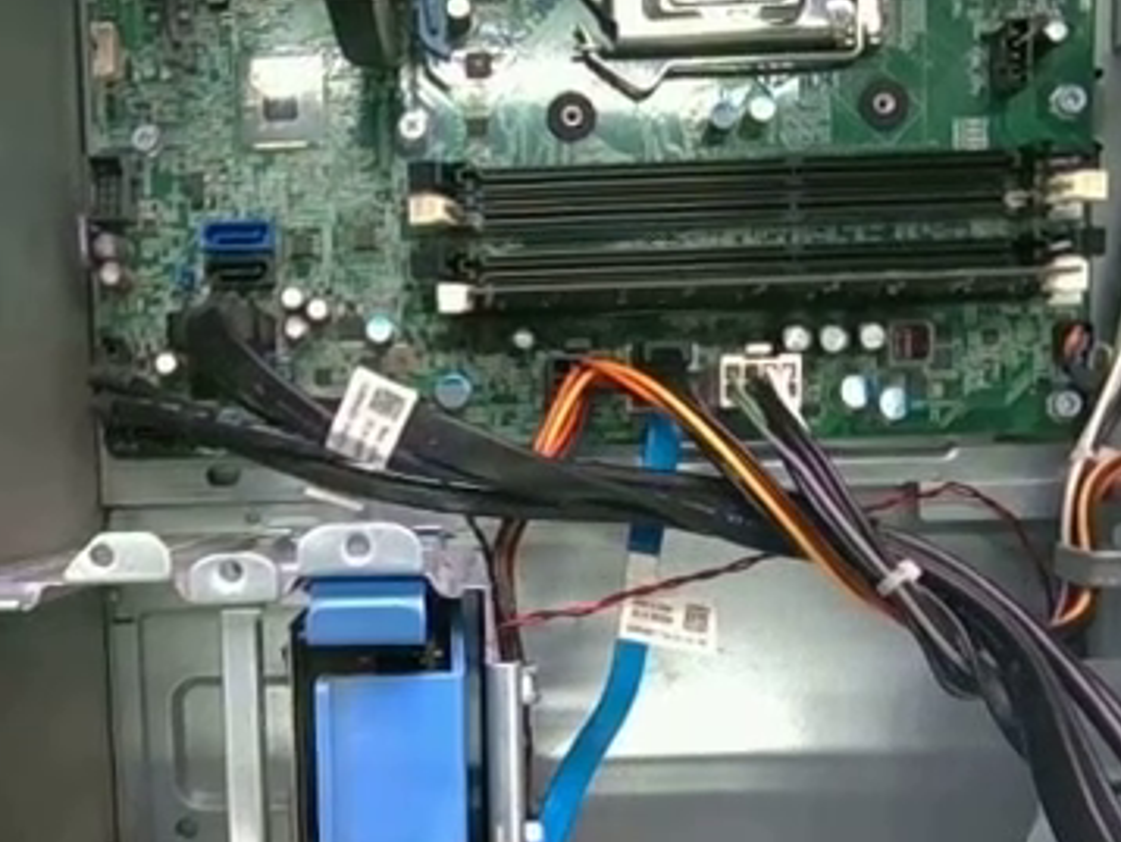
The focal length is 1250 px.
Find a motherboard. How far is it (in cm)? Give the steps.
Location: (490, 89)
Edge pixels: (89, 120), (1094, 120)
Size in pixels = 1094 − 89 = 1005 px
Actual size ≈ 24.6 cm
Distance from the camera = focal length × actual size ÷ size in pixels = 1250 × 24.6 ÷ 1005 = 30.6 cm
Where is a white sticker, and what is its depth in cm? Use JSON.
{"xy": [377, 408], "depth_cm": 24.1}
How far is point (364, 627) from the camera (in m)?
0.173
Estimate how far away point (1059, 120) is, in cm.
29.7
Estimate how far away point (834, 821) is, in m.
0.335
